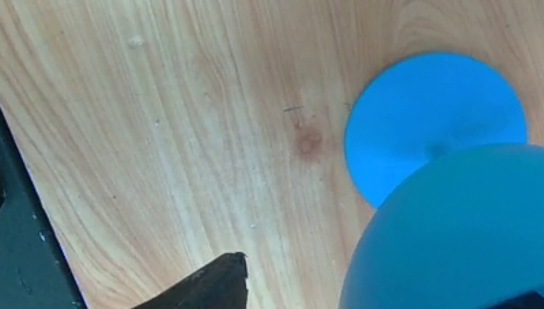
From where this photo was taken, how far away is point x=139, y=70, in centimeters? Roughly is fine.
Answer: 24 cm
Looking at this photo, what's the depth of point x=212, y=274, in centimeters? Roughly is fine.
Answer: 13 cm
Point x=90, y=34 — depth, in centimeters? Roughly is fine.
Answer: 24 cm
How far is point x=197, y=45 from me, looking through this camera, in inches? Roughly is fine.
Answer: 9 in
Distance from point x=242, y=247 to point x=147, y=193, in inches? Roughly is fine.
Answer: 2 in
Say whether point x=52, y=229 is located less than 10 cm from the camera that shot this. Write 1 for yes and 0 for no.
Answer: 0
